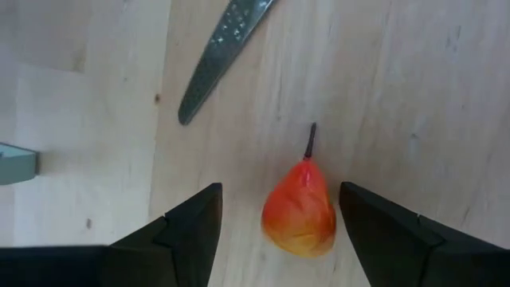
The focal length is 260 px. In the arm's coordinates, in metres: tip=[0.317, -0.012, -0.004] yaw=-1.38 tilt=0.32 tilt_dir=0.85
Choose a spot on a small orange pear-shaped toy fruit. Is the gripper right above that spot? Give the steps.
Small orange pear-shaped toy fruit: at (300, 209)
Spot straight below the gripper: (280, 191)
Gap right in the image ~ 0.009 m
Gap up in the image ~ 0.000 m
Image right, in the arm's axes = (cos(yaw), sin(yaw)) = (cos(-1.38), sin(-1.38)) = (0.190, -0.982)
Image up, in the arm's axes = (-sin(yaw), cos(yaw)) = (0.982, 0.190)
Move = gap right * image right + gap up * image up = 0.009 * (0.190, -0.982) + 0.000 * (0.982, 0.190) = (0.002, -0.009) m
Goal = tip + move = (0.317, -0.012) + (0.002, -0.009) = (0.319, -0.021) m
Length of the move = sqrt(0.002**2 + (-0.009)**2) = 0.009 m
Lined up (within 0.02 m)? 0.009 < 0.02, so yes
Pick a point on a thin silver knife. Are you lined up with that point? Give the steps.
Thin silver knife: at (217, 56)
Spot straight below the gripper: (280, 191)
Gap right in the image ~ -0.028 m
Gap up in the image ~ 0.057 m
Image right, in the arm's axes = (cos(yaw), sin(yaw)) = (cos(-1.38), sin(-1.38)) = (0.190, -0.982)
Image up, in the arm's axes = (-sin(yaw), cos(yaw)) = (0.982, 0.190)
Move = gap right * image right + gap up * image up = -0.028 * (0.190, -0.982) + 0.057 * (0.982, 0.190) = (0.051, 0.038) m
Goal = tip + move = (0.317, -0.012) + (0.051, 0.038) = (0.368, 0.026) m
Length of the move = sqrt(0.051**2 + 0.038**2) = 0.064 m
Lined up (within 0.02 m)? 0.064 >= 0.02, so no
